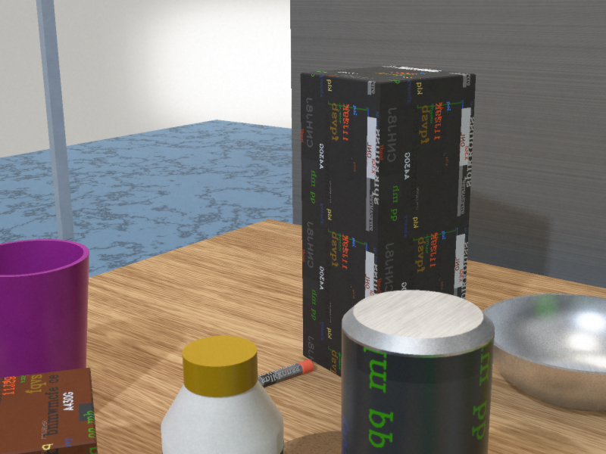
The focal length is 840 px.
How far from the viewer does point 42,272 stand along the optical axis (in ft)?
1.431

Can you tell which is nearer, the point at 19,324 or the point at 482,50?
the point at 19,324

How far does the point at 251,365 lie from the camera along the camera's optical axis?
0.329 meters

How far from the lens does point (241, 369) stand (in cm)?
32.5

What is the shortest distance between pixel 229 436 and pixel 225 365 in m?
0.028

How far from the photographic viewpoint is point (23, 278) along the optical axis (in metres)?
0.432

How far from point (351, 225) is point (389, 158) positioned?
5.0 cm

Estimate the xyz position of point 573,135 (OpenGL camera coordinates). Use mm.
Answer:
(241, 82, -744)

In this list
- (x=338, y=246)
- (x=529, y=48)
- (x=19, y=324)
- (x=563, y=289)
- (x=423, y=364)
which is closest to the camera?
(x=423, y=364)

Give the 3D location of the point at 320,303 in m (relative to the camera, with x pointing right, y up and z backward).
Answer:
(0.012, -0.050, -0.546)

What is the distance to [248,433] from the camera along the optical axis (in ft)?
1.065

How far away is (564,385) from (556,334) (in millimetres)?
107

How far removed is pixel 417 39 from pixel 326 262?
36.7 cm

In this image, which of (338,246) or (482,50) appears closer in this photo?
(338,246)

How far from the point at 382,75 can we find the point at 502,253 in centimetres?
36.5

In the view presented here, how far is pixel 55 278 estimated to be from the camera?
44.1 cm

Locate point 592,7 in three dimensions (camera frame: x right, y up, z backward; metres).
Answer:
(0.246, 0.187, -0.709)

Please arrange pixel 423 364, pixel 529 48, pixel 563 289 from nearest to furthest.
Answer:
pixel 423 364 < pixel 563 289 < pixel 529 48

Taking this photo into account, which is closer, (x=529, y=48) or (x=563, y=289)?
(x=563, y=289)

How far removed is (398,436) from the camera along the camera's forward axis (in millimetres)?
277

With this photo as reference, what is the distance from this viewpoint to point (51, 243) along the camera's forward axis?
49.3cm

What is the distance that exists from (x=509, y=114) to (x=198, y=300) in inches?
13.26

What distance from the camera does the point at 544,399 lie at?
48.8cm
